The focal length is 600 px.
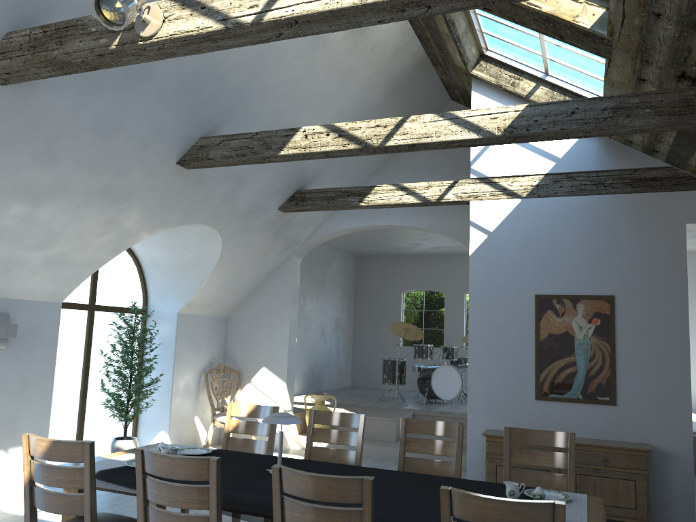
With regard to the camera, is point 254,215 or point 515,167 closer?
point 515,167

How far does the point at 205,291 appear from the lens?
783cm

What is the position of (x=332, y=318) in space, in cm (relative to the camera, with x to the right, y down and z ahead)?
(-33, 119, 1251)

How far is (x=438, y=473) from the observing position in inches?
168

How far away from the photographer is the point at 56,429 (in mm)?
6629

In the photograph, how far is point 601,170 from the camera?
6073 millimetres

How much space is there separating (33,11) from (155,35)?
3.40 ft

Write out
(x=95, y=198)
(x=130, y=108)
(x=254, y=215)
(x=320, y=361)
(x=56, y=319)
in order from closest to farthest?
(x=130, y=108), (x=95, y=198), (x=56, y=319), (x=254, y=215), (x=320, y=361)

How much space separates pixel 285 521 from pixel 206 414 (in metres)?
6.05

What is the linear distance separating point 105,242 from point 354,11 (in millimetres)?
3892

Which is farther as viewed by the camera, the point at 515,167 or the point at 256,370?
the point at 256,370

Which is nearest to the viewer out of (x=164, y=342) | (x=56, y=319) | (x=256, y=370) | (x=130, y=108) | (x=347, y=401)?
(x=130, y=108)

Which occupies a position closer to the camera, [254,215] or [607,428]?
[607,428]

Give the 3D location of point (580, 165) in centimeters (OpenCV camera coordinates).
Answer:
(236, -97, 612)

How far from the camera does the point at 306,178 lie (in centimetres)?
724

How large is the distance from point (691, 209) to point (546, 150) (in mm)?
1475

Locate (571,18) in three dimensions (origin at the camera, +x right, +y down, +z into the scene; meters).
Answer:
(1.58, -1.72, 4.27)

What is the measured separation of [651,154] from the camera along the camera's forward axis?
19.2 feet

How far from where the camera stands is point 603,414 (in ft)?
18.8

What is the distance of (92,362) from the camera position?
7.13 meters

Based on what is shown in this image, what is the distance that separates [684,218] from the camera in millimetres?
5708

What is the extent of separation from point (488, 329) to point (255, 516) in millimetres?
3747

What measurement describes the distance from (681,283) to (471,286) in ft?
6.42
